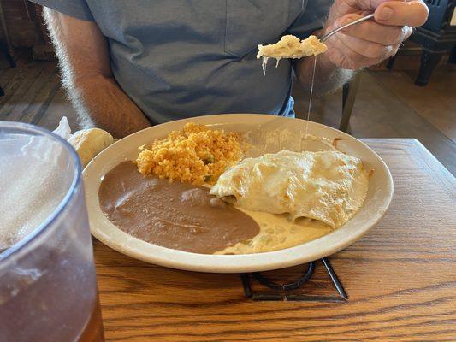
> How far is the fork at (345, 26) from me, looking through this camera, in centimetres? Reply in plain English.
From where the picture was taken, the fork at (345, 26) is about 64 centimetres away.
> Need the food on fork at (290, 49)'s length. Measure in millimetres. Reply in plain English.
The true length of the food on fork at (290, 49), not its pixel size, is 77 millimetres.
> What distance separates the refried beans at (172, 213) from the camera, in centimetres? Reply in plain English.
Looking through the camera, the refried beans at (172, 213) is about 59 centimetres away.
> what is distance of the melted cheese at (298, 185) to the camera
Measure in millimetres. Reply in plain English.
Seen from the camera, the melted cheese at (298, 185) lies at a depth of 615 millimetres.
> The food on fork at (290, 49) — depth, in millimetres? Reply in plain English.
The range from the camera to the food on fork at (290, 49) is 673 millimetres.
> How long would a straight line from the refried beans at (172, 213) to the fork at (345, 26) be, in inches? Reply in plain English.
The real-world distance between the refried beans at (172, 213) and the fork at (345, 26) is approximately 11 inches.
